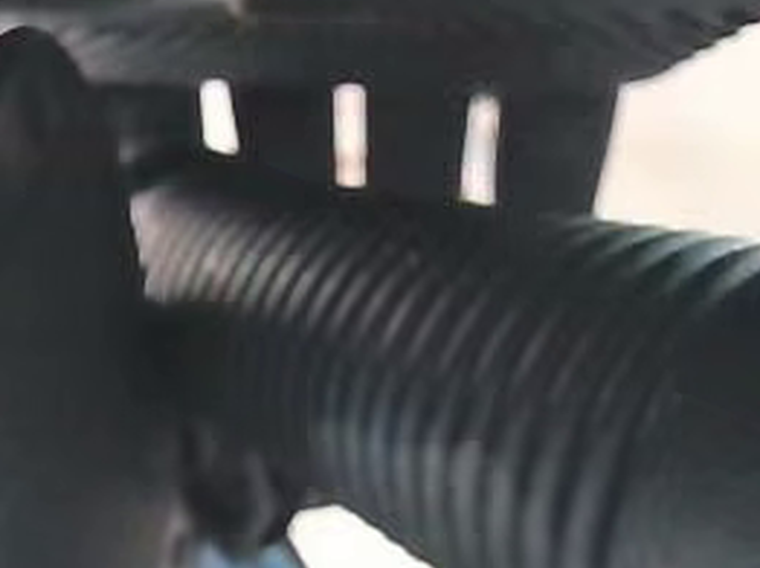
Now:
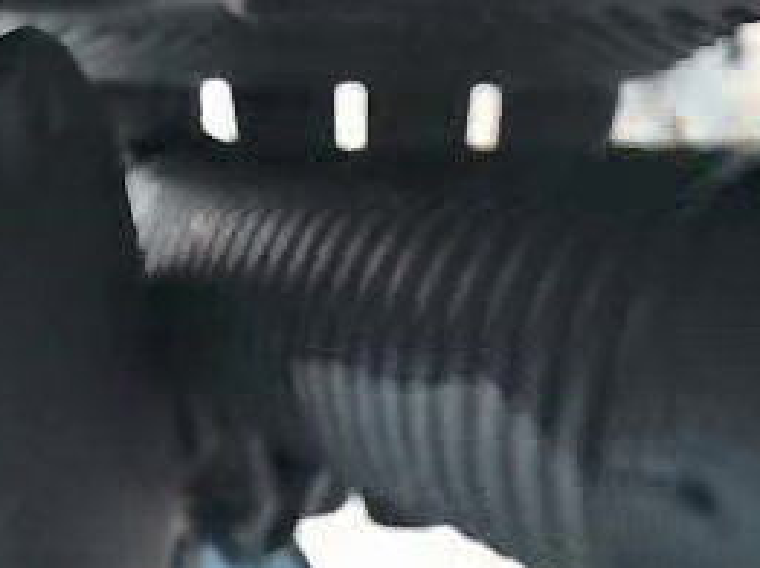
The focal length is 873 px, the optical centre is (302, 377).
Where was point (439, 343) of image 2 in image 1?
moved
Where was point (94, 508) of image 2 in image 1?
on the gripper
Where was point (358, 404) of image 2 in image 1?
moved
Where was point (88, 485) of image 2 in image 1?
on the gripper
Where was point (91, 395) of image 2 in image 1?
on the gripper
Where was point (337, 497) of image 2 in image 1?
on the gripper
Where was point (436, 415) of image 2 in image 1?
moved
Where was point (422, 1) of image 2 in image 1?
on the gripper
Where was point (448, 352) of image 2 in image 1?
moved
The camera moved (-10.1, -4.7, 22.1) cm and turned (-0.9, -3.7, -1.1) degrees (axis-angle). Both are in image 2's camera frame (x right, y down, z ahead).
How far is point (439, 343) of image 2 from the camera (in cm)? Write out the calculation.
Same point in image 1: it moved, so can't triangulate
Depth by eye ≈ 6.3 cm
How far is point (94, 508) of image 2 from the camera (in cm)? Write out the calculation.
Same point in image 1: it moves with the camera, so can't triangulate
Depth by eye ≈ 6.9 cm
